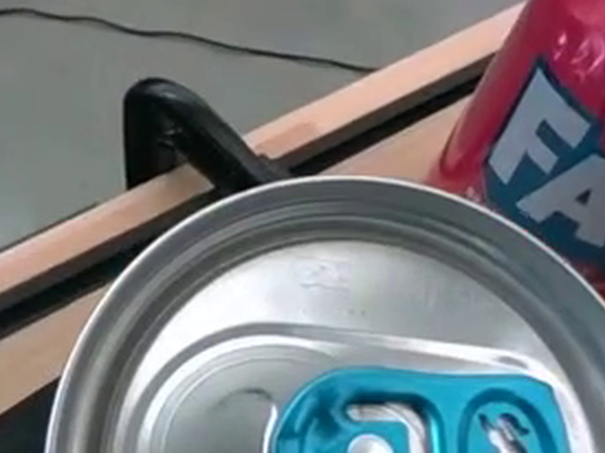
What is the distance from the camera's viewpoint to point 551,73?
140 millimetres

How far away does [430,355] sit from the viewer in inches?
2.85

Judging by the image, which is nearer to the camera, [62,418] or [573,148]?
[62,418]

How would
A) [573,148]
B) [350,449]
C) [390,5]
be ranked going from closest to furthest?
[350,449] → [573,148] → [390,5]

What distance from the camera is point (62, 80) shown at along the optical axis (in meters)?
1.306

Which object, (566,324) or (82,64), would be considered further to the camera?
(82,64)

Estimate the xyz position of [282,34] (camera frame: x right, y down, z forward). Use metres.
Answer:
(-0.043, -0.379, 1.442)

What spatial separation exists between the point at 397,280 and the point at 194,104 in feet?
0.626

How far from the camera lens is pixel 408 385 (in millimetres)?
67

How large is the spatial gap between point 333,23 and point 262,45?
0.160 meters

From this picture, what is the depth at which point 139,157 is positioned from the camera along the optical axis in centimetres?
28.2

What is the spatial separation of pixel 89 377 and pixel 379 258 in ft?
0.108

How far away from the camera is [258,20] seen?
1448 mm

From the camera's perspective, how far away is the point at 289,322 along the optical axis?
0.235 feet

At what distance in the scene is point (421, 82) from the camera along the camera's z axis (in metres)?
0.304

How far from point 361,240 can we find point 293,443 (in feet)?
0.084

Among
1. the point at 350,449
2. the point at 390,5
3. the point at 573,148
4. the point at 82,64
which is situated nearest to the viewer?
the point at 350,449

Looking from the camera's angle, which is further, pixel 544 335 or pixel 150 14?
pixel 150 14

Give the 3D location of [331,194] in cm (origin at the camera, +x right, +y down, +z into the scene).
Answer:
(0.3, -0.3, 8.0)

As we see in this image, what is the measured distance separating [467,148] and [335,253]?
108mm

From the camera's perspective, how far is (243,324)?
71 millimetres

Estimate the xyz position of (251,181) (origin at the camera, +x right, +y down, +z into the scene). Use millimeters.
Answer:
(-18, -15, 248)
